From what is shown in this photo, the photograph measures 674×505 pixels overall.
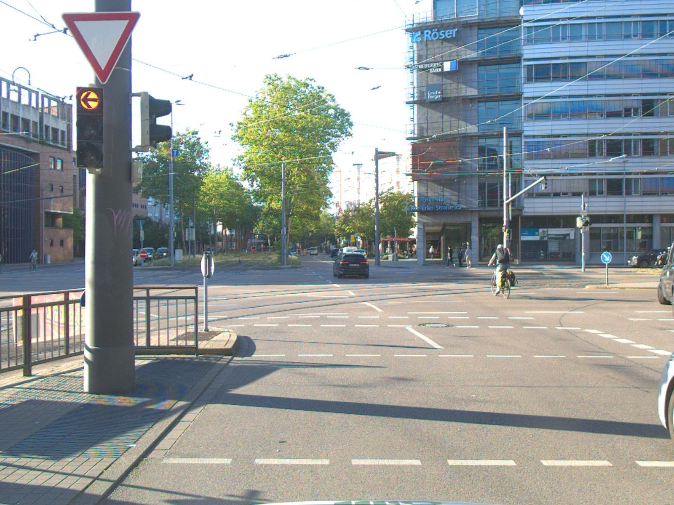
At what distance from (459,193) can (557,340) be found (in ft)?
172

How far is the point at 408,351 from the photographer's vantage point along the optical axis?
10546 mm

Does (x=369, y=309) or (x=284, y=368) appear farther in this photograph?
(x=369, y=309)

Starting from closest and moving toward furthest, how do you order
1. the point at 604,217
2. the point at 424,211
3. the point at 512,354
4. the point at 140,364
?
the point at 140,364, the point at 512,354, the point at 604,217, the point at 424,211

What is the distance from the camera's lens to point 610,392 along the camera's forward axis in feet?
24.7

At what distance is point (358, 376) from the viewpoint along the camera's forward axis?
832cm

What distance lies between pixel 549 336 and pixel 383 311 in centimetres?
532

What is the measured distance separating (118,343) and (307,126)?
5886 cm

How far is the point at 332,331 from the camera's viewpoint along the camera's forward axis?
1303cm

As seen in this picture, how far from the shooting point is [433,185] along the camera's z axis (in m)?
64.1

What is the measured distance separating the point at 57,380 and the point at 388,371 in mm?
3952

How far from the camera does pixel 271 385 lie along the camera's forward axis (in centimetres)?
784

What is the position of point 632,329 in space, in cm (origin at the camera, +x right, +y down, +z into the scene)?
(590, 147, 1343)

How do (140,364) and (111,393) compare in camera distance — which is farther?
(140,364)

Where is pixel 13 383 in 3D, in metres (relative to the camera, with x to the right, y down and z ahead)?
(-3.76, 1.44, 7.99)

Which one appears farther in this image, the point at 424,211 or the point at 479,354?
the point at 424,211

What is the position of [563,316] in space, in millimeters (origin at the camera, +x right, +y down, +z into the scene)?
(5319, 1442, 15910)

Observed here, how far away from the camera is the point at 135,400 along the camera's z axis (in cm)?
703

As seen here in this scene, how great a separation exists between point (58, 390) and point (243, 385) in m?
1.99

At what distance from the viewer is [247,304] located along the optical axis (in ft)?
65.5

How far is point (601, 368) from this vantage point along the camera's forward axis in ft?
29.7

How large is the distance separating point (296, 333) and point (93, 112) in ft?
21.3

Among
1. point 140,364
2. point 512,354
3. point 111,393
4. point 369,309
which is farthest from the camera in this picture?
point 369,309
